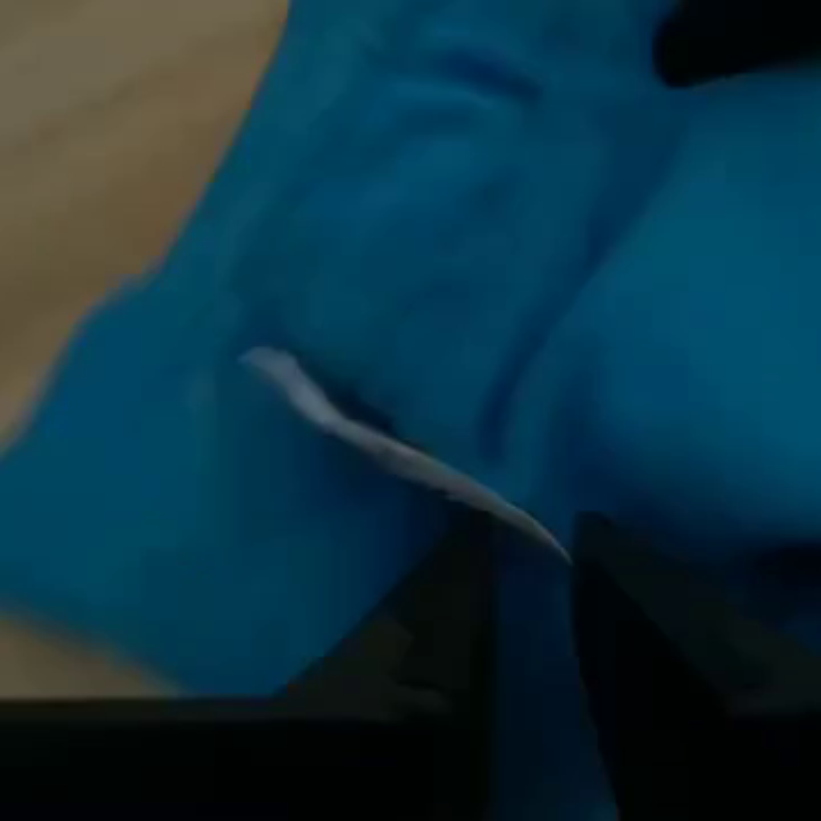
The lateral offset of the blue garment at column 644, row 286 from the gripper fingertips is 2.4 cm right.
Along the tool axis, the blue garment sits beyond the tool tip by 5.3 cm.
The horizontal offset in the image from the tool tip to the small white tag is 2.2 cm left.
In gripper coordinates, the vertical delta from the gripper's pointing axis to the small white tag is 0.4 cm up.
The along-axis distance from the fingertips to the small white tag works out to 2.2 cm.
